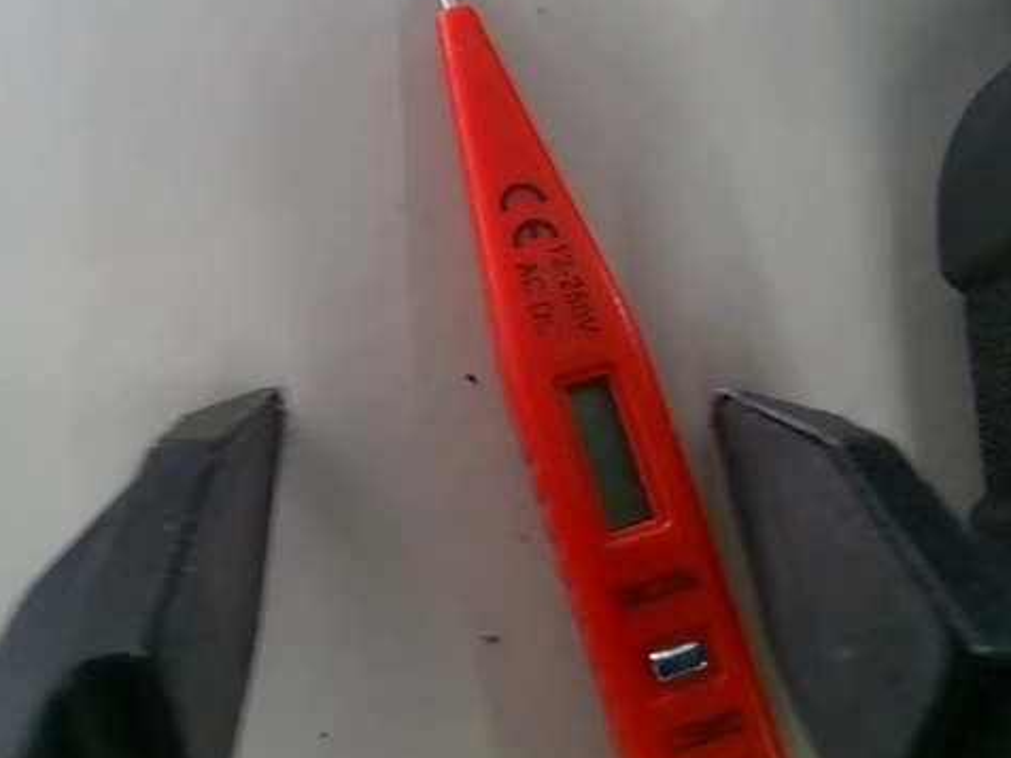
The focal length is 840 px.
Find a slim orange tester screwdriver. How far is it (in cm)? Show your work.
Location: (693, 725)
Opposite edges: (511, 401), (646, 357)
Apparent size = √((646 − 511)² + (401 − 357)²) = 142 px
Actual size ≈ 1.6 cm
Distance = focal length × actual size / apparent size = 840 × 1.6 / 142 = 9.5 cm
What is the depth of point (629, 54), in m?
0.11
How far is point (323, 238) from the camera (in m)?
0.11
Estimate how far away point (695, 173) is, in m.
0.11
